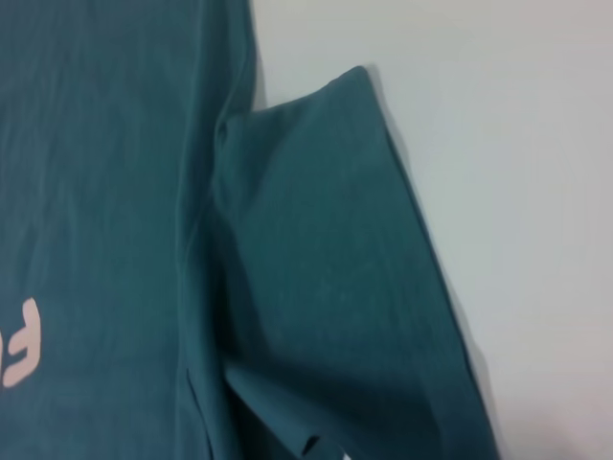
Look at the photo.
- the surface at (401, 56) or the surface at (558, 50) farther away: the surface at (401, 56)
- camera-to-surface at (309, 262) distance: 0.257 m
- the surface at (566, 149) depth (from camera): 0.212 m
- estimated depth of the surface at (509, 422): 0.194 m
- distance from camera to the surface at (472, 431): 0.198 m
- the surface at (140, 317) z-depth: 0.299 m
